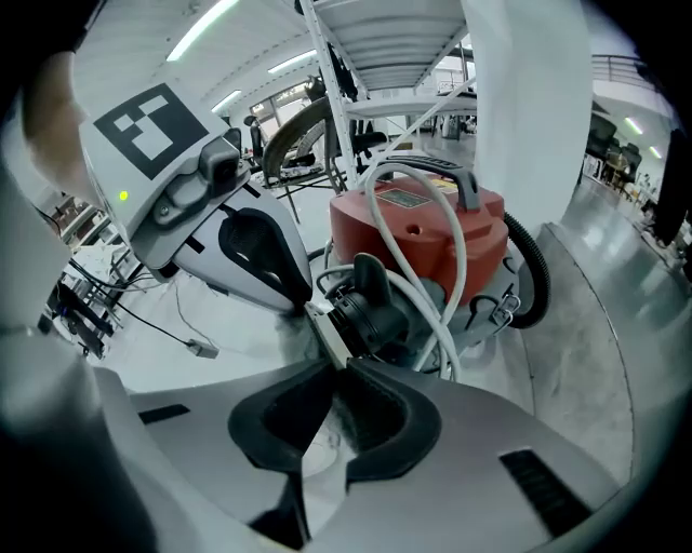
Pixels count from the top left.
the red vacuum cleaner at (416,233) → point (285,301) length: 12.9 cm
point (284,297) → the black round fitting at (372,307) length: 7.5 cm
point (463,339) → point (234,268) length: 25.0 cm
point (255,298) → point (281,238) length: 6.0 cm
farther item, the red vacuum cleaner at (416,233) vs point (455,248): The red vacuum cleaner at (416,233)
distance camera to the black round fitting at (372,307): 13.5 cm
